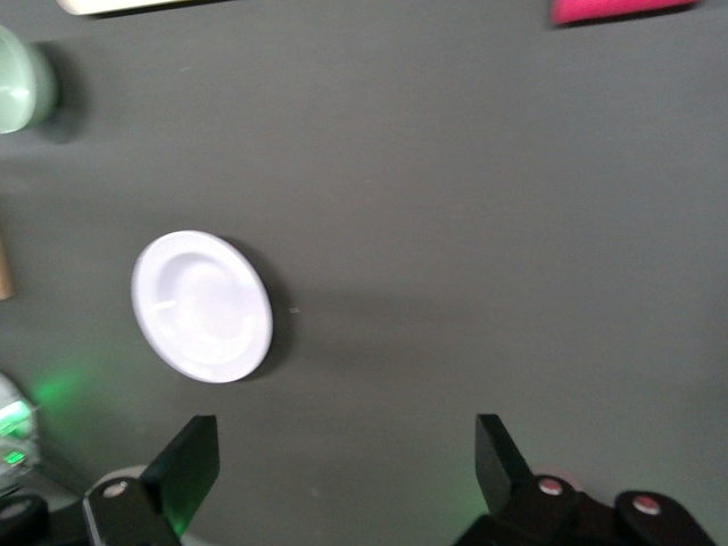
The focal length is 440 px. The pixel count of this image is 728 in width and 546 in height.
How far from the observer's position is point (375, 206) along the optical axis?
0.519m

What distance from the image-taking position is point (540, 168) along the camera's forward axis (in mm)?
451

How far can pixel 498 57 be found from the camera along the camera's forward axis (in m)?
0.435

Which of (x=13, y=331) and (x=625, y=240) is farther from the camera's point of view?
(x=13, y=331)

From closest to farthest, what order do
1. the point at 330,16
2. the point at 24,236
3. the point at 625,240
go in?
the point at 625,240, the point at 330,16, the point at 24,236

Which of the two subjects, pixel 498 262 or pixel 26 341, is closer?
pixel 498 262

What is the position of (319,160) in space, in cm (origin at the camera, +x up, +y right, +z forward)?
(13.6, -5.8, 52.6)

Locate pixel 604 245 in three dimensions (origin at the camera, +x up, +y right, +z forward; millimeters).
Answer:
(30, 245, 452)

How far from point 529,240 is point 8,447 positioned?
38.62 inches

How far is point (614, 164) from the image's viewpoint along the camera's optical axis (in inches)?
16.87

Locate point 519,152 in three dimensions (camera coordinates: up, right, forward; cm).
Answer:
(12.6, 15.7, 45.4)

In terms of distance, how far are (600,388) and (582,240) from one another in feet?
0.565

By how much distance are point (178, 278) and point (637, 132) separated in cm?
58.6

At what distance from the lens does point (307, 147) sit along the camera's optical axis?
52.6 cm

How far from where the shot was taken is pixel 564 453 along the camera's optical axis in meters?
0.529

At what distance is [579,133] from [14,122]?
0.739 m

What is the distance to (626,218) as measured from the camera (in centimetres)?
43.8

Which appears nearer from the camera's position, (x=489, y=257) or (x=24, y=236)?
(x=489, y=257)

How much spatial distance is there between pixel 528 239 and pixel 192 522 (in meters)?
0.771

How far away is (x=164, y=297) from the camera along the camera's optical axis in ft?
2.087

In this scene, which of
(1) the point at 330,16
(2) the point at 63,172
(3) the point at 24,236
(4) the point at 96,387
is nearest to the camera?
(1) the point at 330,16

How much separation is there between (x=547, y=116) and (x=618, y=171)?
0.087m

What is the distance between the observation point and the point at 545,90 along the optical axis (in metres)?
0.431
